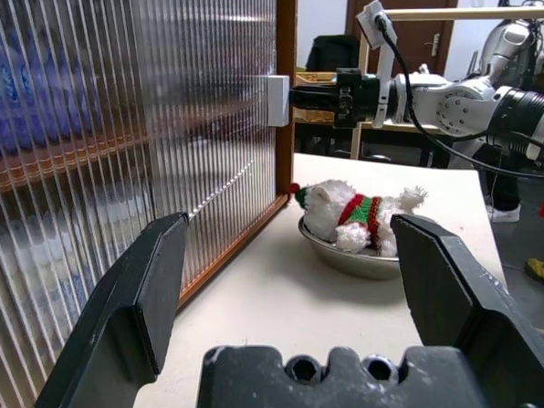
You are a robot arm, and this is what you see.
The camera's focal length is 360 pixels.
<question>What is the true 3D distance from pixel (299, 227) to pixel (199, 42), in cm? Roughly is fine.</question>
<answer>~22 centimeters</answer>
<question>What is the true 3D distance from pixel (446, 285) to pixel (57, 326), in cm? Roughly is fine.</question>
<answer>~23 centimeters</answer>
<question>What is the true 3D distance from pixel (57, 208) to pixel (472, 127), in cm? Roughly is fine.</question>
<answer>~40 centimeters</answer>
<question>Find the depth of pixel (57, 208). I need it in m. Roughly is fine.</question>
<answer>~0.20 meters</answer>
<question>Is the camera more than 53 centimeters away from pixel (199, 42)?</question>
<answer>no</answer>
